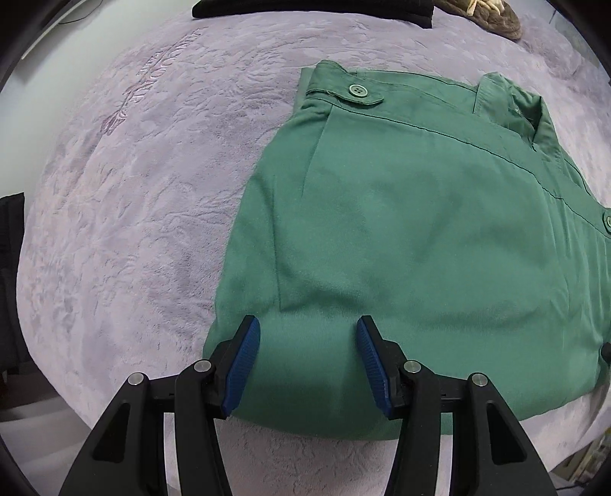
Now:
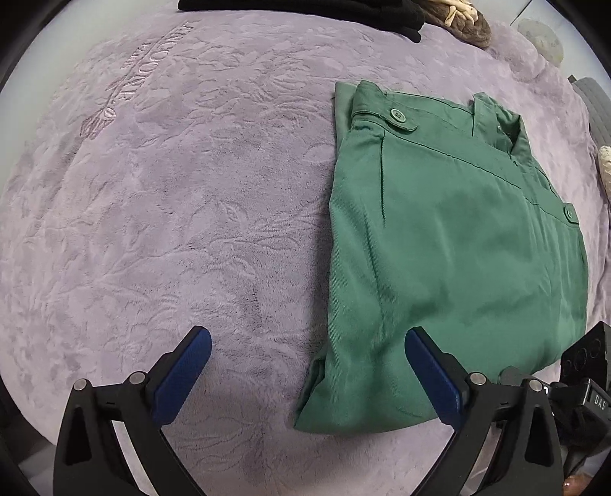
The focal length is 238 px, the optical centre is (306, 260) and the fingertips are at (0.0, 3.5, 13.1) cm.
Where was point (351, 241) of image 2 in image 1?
[254, 215]
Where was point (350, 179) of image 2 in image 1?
[274, 157]
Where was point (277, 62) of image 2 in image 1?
[257, 58]
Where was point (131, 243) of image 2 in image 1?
[119, 215]
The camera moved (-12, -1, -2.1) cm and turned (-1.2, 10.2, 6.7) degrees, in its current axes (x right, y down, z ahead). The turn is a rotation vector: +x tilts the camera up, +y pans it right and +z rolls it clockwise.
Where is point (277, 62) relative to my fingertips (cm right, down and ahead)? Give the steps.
Match in image 1: (257, 58)
Lens distortion: too large to triangulate
Depth ~ 18.8 cm
Right of the camera ~ -3.1 cm
Down from the camera ~ -21.4 cm
Offset = (right, down, depth) - fingertips = (-3.1, -21.4, 18.8) - (0.0, 3.5, 13.1) = (-3.1, -24.9, 5.7) cm
If I closed now, would that point be between the fingertips? no
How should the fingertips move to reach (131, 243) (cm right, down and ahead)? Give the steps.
Match in image 1: (119, 215)
Lens distortion: too large to triangulate
Depth ~ 13.4 cm
Right of the camera ~ -12.3 cm
Down from the camera ~ -1.2 cm
Offset = (right, down, depth) - fingertips = (-12.3, -1.2, 13.4) - (0.0, 3.5, 13.1) = (-12.3, -4.7, 0.3) cm
If I closed now, would that point be between the fingertips? no
